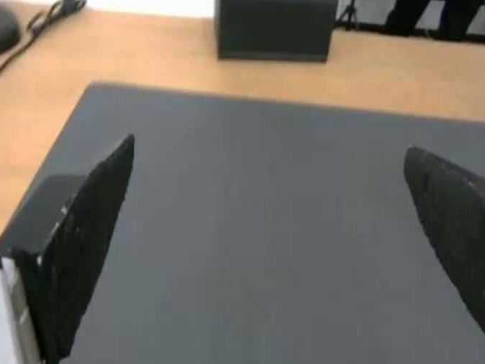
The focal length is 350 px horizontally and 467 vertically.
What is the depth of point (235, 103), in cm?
51.5
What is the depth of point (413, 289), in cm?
33.1
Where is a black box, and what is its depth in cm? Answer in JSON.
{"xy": [274, 14], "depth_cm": 59.2}
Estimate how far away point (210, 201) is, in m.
0.381
